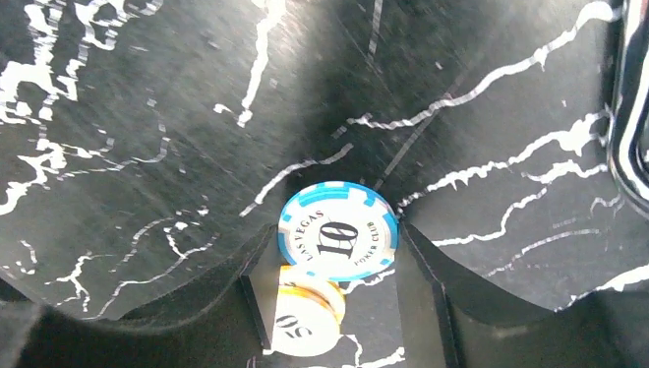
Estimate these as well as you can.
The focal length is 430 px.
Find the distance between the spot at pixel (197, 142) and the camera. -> 15.2 cm.
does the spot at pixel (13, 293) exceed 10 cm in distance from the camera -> Yep.
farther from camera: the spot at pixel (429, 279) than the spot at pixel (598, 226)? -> Nope.
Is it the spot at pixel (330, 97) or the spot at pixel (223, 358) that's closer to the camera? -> The spot at pixel (223, 358).
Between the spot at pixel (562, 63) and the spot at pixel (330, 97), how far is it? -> 6.7 cm.
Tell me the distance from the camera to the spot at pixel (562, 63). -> 11.5 cm.
